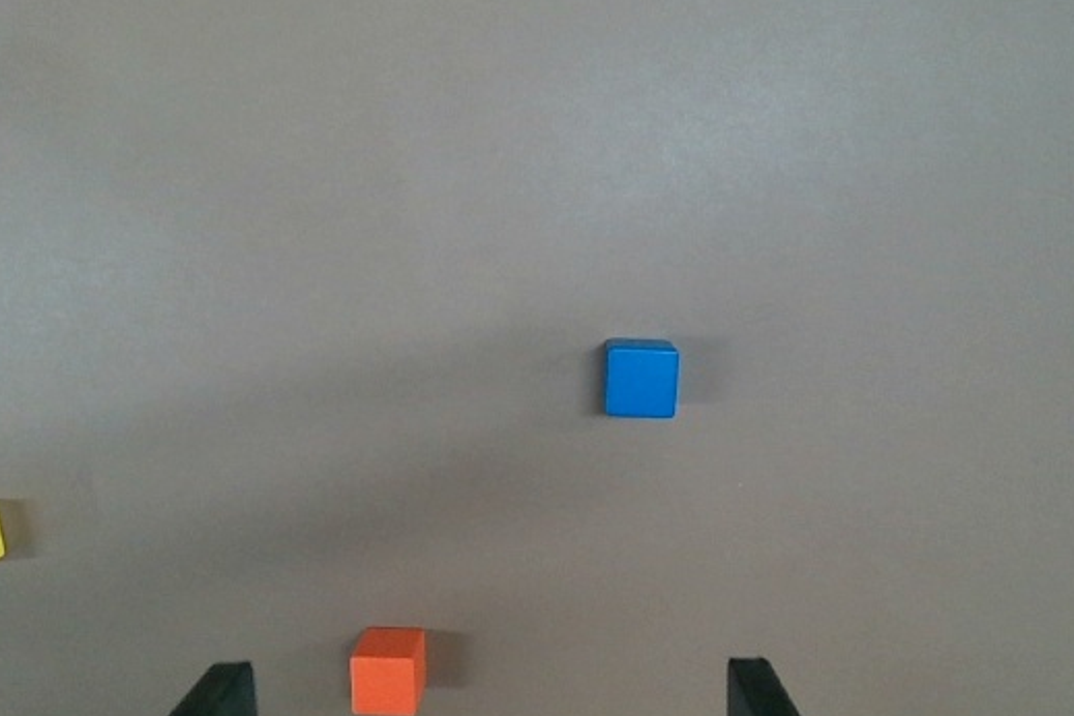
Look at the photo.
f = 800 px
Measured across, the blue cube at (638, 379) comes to 5.6 cm.
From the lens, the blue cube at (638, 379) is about 56.2 cm away.
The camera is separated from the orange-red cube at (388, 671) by 61.2 cm.
